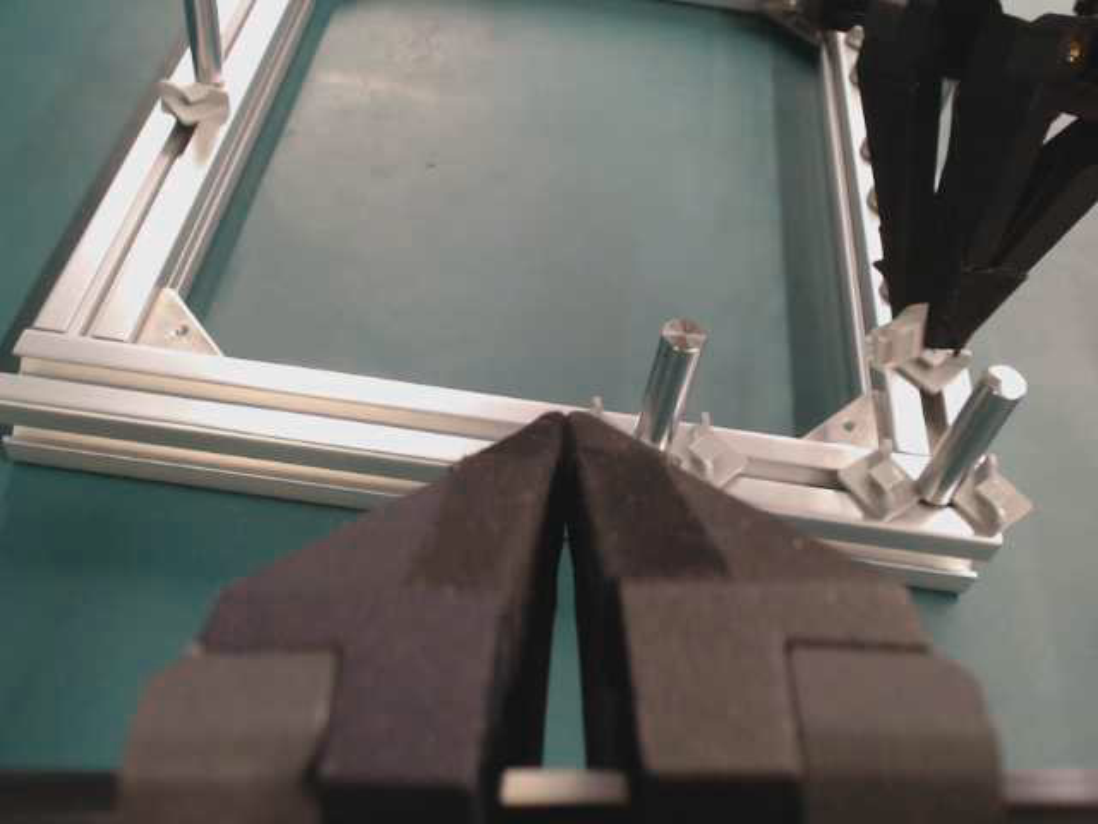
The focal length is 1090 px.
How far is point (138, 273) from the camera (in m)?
0.362
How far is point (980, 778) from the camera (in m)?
0.067
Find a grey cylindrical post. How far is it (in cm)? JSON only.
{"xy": [1001, 390], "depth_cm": 29.2}
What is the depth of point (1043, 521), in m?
0.371
